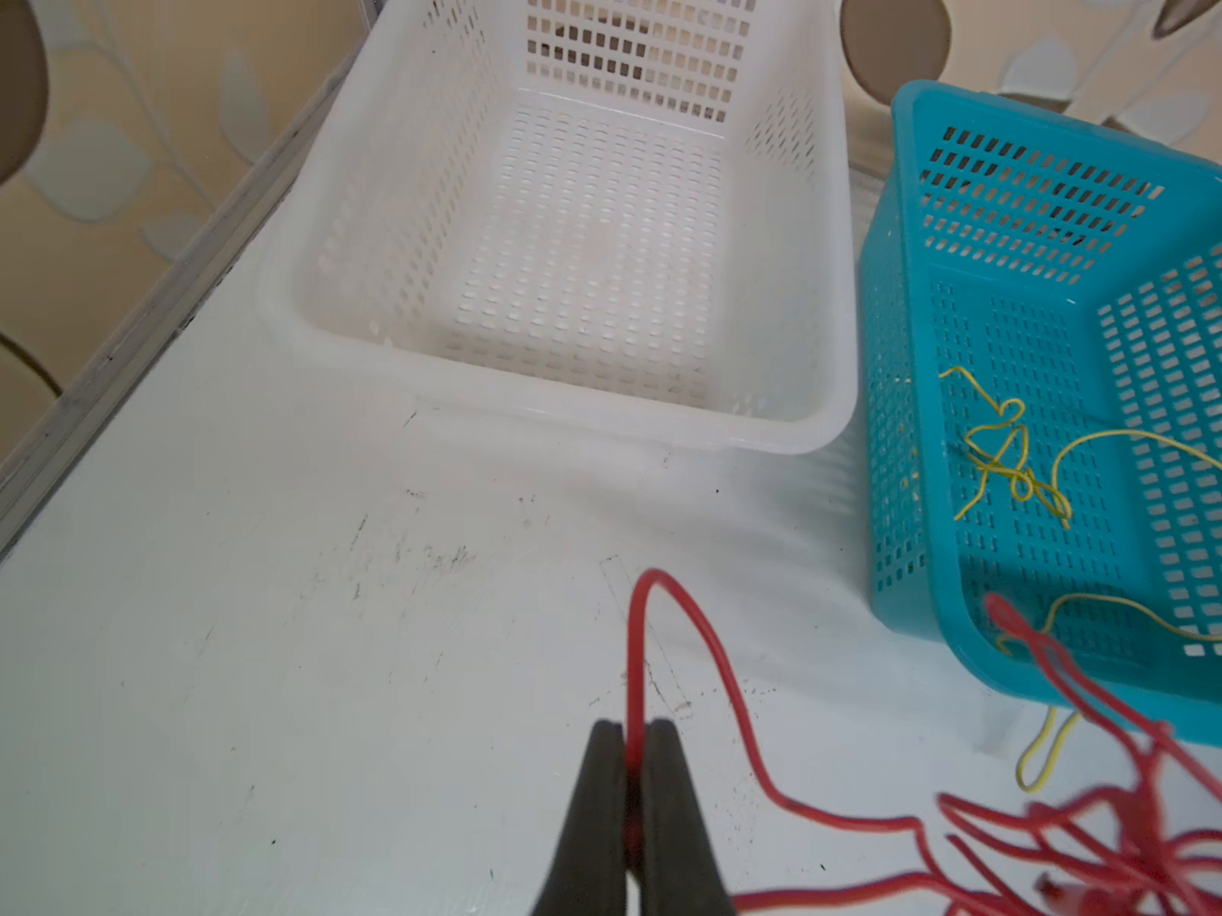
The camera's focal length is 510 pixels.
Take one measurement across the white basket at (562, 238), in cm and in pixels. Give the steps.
Real size: about 27.0 cm
Edge pixels: (277, 226), (849, 226)
Size in the image = 849 - 277 = 572 px
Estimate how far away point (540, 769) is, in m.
0.254
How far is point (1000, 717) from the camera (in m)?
0.297
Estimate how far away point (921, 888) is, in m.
0.259
